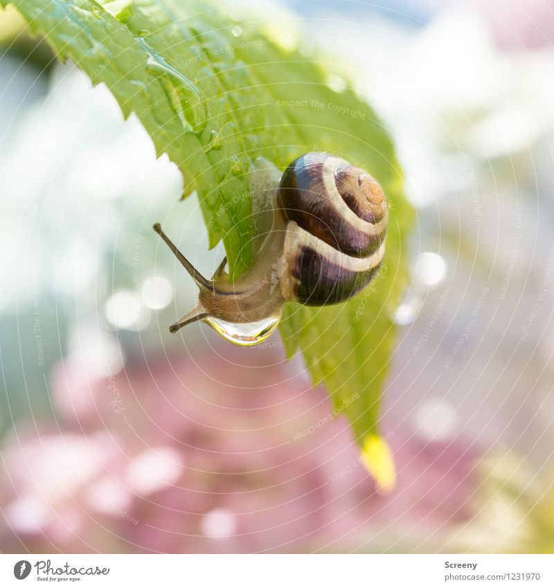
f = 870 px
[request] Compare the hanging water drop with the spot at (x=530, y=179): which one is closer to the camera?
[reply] the hanging water drop
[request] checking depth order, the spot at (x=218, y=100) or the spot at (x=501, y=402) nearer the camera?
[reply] the spot at (x=218, y=100)
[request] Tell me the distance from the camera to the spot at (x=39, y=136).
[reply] roughly 14.8 cm
